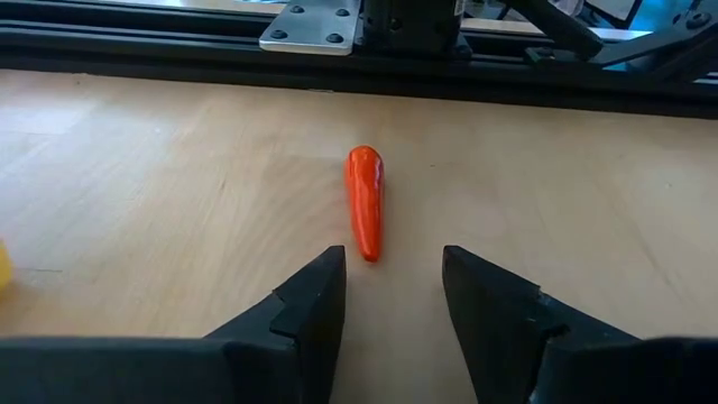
Judging by eye, the surface at 103,271 is 102 mm from the camera.
Between the surface at 89,20 and the surface at 443,375, the one more in the foreground is the surface at 443,375.
The surface at 97,367 appears at a camera distance of 35 mm.
The camera is separated from the surface at 417,300 by 108 mm.
Measured from the camera, the surface at 687,75 is 185 mm away.
Relative to the camera, the surface at 578,64 sits at a depth of 185 mm.
